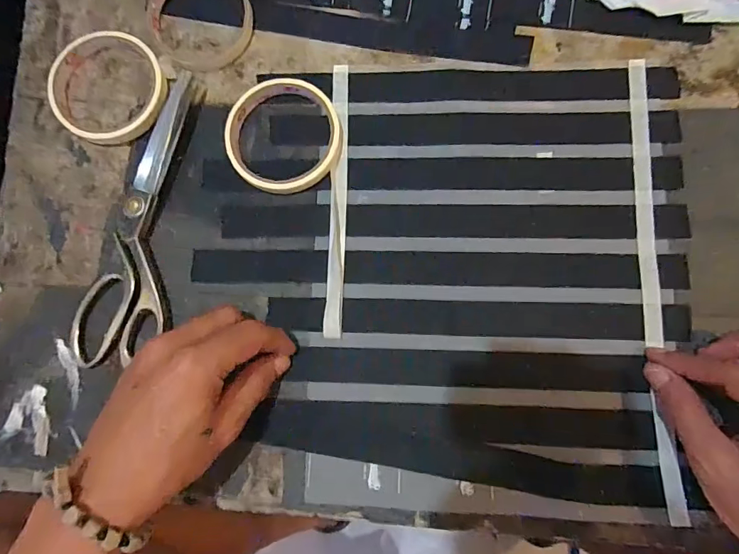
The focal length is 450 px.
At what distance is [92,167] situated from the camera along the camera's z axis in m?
0.359

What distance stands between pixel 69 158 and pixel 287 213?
183mm

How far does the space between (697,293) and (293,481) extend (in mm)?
311

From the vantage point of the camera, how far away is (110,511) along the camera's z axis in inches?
9.02

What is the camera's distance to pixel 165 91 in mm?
355

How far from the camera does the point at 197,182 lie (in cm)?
35.0

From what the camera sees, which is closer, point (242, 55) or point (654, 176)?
point (654, 176)

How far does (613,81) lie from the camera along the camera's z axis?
345 mm

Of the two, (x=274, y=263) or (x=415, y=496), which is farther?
(x=274, y=263)

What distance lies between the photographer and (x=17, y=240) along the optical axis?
0.349m

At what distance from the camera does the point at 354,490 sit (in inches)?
12.15

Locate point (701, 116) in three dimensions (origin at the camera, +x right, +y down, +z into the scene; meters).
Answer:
(0.245, -0.119, 0.331)

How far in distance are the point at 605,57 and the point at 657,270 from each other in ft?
0.552

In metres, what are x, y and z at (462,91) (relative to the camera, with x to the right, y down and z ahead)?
(0.073, -0.146, 0.354)

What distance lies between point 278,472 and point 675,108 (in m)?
0.395

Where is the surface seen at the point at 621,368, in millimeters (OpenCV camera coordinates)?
(177, 64, 315)

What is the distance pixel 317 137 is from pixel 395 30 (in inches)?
4.27

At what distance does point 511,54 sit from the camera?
0.353 m

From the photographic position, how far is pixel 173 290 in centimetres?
34.2

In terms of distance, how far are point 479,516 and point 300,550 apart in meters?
0.464

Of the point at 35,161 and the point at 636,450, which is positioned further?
the point at 35,161
